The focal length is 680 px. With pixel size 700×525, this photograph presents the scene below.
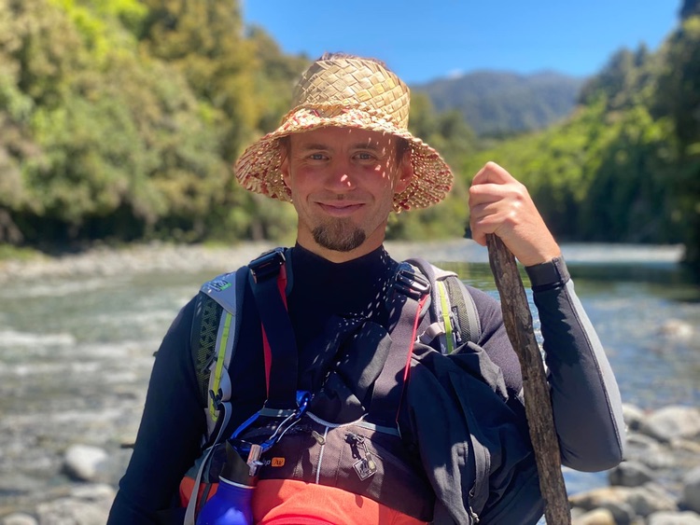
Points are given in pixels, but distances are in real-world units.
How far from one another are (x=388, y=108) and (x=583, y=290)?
15290 mm

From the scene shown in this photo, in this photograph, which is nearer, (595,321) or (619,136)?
(595,321)

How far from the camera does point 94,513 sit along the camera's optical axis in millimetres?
4227

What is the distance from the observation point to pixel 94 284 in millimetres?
16953

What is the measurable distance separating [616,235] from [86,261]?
38653 millimetres

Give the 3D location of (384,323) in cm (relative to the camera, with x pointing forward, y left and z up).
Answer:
(161, -8, -14)

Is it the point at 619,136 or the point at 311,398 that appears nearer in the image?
the point at 311,398

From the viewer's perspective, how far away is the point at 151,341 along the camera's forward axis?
391 inches

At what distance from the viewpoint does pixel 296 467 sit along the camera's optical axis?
1.40 m

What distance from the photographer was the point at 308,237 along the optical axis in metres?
1.72

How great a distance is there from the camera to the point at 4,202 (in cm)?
1983

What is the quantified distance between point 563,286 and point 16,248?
22.7 m

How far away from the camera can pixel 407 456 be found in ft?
4.72

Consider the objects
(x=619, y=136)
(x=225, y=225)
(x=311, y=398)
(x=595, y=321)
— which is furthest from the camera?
(x=619, y=136)

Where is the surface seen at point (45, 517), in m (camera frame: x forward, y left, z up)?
(4.17, 1.88, -1.57)

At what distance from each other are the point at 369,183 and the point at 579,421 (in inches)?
27.8

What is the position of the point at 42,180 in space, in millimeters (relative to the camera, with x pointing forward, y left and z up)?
(21219, 9644, 2576)

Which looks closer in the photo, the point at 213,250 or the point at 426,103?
the point at 213,250

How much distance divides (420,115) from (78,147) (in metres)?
19.9

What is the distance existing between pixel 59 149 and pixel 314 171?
22166 mm

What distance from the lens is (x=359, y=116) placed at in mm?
1588

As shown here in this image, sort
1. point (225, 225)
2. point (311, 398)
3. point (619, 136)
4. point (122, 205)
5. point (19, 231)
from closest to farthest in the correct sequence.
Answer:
1. point (311, 398)
2. point (19, 231)
3. point (122, 205)
4. point (225, 225)
5. point (619, 136)

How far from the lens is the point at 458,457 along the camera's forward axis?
138 centimetres
